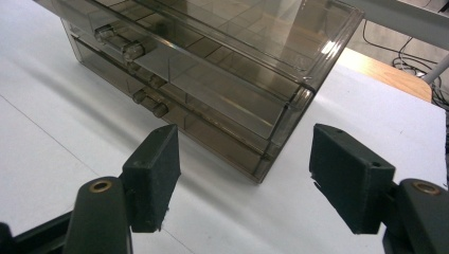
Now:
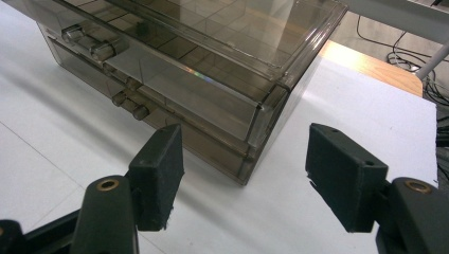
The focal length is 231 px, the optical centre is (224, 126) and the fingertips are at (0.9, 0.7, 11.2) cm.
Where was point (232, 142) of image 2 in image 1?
[251, 140]
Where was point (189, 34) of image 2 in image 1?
[215, 35]
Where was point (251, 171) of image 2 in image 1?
[268, 170]
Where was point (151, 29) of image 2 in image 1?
[170, 29]
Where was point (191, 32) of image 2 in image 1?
[217, 33]
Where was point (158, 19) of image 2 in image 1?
[185, 20]
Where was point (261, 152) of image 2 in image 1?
[280, 151]
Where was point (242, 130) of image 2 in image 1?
[265, 128]
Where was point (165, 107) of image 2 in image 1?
[185, 105]
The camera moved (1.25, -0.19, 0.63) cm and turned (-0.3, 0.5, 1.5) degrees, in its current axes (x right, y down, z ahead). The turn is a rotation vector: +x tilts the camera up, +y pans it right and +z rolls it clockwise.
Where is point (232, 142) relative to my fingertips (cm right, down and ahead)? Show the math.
In image 1: (251, 140)
Lens distortion: small
Without the rotation = (251, 140) rotated by (0.3, -0.5, -1.5) degrees = (249, 138)
Parallax in x = 249 - 232 = 17 px
Pixels from centre = 249 - 224 = 25 px
Depth = (focal length * move right - pixels from centre * move ahead) / parallax = (231 * 1.25 - 25 * 0.63) / 17 = (288.75 - 15.75) / 17 = 273 / 17 = 16.1 cm
Right of the camera = (x - centre x) * depth / focal length = (232 - 224) * 16.1 / 231 = 0.6 cm
Down from the camera = (y - centre y) * depth / focal length = (142 - 126) * 16.1 / 231 = 1.1 cm
From the fingertips = (right, down, depth) - fingertips = (0.6, 1.1, 16.1) - (0.9, 0.7, 11.2) = (-0.3, 0.4, 4.9) cm
Is that point where the fingertips would close? no
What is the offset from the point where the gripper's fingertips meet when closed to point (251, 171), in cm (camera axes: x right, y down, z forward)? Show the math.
In image 1: (268, 170)
Lens distortion: small
Without the rotation = (268, 170) rotated by (0.3, -0.5, -1.5) degrees = (267, 168)
Parallax in x = 267 - 251 = 16 px
Pixels from centre = 267 - 224 = 43 px
Depth = (focal length * move right - pixels from centre * move ahead) / parallax = (231 * 1.25 - 43 * 0.63) / 16 = (288.75 - 27.09) / 16 = 261.66 / 16 = 16.4 cm
Right of the camera = (x - centre x) * depth / focal length = (251 - 224) * 16.4 / 231 = 1.9 cm
Down from the camera = (y - centre y) * depth / focal length = (171 - 126) * 16.4 / 231 = 3.2 cm
From the fingertips = (right, down, depth) - fingertips = (1.9, 3.2, 16.4) - (0.9, 0.7, 11.2) = (1.0, 2.5, 5.2) cm
Is that point where the fingertips would close? no
